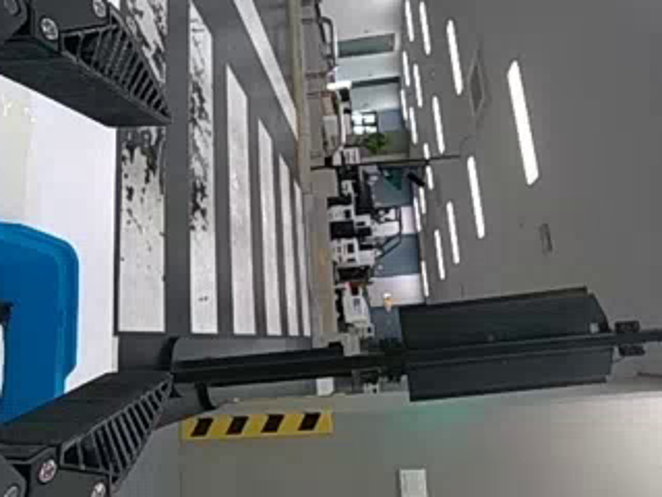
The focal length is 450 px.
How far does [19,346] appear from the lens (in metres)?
0.399

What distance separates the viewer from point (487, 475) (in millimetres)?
2095

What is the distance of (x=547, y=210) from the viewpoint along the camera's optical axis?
4142mm

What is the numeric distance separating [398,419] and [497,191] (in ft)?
14.135

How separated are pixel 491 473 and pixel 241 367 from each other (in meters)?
1.332

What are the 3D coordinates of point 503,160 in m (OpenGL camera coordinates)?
(2.084, 1.065, -5.396)

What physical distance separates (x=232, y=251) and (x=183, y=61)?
1.370 m

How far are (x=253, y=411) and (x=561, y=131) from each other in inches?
127.39

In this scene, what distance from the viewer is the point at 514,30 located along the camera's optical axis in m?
4.642

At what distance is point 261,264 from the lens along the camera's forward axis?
4.228 meters

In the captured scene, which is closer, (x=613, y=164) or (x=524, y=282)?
(x=613, y=164)

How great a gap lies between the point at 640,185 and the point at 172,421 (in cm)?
297.7

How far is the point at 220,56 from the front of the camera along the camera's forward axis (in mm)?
3579

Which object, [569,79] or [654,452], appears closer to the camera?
[654,452]

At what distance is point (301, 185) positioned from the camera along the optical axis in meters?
6.956

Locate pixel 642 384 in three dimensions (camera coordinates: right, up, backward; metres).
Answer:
(1.664, -0.725, -2.374)

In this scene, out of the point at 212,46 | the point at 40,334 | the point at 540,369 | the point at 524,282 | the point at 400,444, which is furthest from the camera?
the point at 524,282

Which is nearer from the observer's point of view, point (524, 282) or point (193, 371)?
point (193, 371)

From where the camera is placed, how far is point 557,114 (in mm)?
3762

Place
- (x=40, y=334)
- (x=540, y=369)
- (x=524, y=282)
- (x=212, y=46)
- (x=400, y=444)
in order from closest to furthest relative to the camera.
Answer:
1. (x=40, y=334)
2. (x=540, y=369)
3. (x=400, y=444)
4. (x=212, y=46)
5. (x=524, y=282)

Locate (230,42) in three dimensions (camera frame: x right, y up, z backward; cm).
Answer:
(-88.3, 181.4, -393.1)

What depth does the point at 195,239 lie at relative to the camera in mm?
2780

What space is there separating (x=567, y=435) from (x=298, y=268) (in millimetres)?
4447
